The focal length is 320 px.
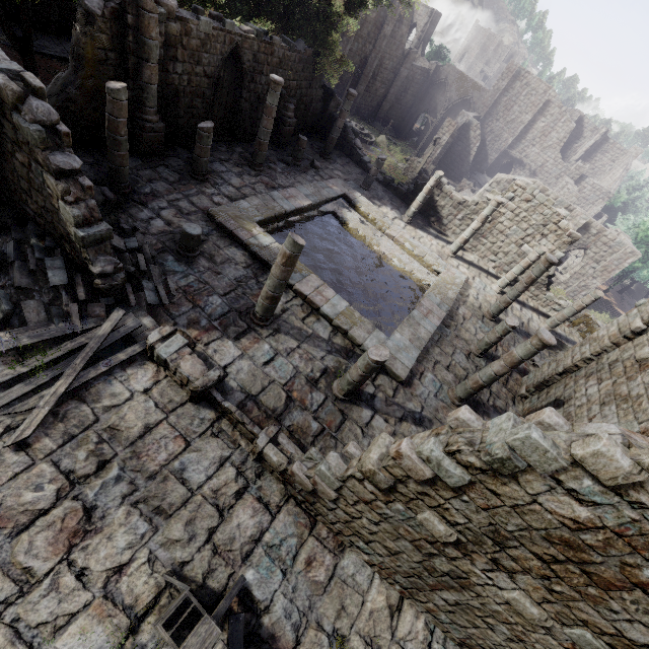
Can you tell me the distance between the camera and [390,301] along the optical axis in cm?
1466

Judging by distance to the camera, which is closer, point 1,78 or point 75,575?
point 75,575

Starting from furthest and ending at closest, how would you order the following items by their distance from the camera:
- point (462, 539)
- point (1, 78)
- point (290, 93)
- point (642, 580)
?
point (290, 93) → point (1, 78) → point (462, 539) → point (642, 580)

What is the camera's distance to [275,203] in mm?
14430

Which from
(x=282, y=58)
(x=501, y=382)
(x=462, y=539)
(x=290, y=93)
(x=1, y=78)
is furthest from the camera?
(x=290, y=93)

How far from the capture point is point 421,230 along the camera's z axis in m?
20.6

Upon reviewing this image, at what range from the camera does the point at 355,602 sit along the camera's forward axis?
267 inches

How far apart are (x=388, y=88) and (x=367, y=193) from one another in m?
31.3

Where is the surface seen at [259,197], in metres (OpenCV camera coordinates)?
(-2.85, -5.55, 14.16)

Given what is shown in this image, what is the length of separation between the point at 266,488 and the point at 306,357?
3991 millimetres

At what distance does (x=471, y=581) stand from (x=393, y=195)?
21635mm

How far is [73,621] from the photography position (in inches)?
200

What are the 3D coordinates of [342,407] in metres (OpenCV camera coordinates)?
(0.53, 2.48, 9.72)

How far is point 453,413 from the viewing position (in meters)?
4.84

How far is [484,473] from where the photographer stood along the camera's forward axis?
4.32 m

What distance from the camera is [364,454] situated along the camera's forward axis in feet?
19.2

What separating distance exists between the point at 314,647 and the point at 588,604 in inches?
186

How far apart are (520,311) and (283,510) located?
18.1 metres

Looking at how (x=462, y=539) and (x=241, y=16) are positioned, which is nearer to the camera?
(x=462, y=539)

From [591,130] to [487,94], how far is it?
55.8 ft

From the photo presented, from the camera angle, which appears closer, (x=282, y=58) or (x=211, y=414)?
(x=211, y=414)

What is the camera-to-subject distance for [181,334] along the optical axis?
885 cm

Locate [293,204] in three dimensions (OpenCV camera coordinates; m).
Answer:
(-1.43, -5.56, 15.02)
